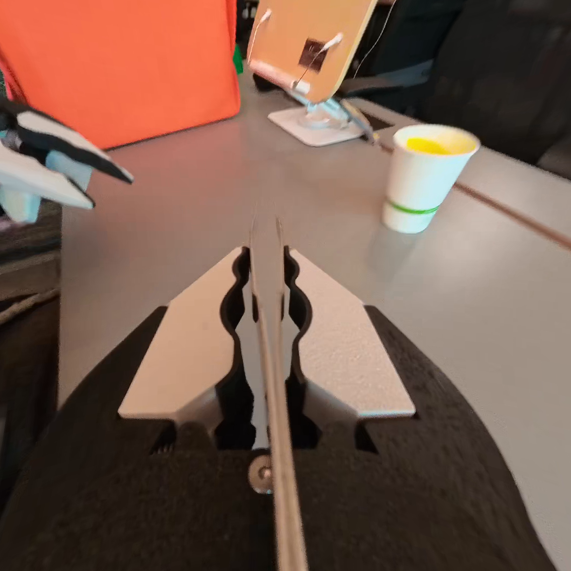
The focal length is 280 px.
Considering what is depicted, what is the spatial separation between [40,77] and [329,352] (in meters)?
0.652

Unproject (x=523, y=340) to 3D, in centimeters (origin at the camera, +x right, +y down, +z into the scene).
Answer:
(22.6, 5.1, 28.3)

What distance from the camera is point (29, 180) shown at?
0.623 ft

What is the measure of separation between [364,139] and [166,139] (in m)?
0.431

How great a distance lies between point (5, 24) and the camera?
378 mm

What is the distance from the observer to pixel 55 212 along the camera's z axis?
62.61 inches

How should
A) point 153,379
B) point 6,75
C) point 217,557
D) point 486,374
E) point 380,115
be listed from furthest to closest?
point 380,115, point 6,75, point 486,374, point 153,379, point 217,557

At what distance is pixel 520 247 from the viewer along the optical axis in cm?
37.4

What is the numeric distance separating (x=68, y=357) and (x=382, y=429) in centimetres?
30.2

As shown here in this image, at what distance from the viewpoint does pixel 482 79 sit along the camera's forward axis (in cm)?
79.8

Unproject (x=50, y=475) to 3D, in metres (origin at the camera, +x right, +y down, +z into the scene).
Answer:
(-0.044, 0.036, 0.051)

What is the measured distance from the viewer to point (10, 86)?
17.43 inches

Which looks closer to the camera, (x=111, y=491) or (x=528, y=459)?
(x=111, y=491)

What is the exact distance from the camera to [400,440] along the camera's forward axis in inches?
2.38

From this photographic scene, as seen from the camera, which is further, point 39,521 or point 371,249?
point 371,249

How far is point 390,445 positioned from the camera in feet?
0.194

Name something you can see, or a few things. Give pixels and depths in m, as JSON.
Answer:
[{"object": "white stand", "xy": [313, 129], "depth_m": 0.634}, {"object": "orange bag", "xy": [97, 42], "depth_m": 0.446}]

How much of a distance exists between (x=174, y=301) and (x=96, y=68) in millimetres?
610
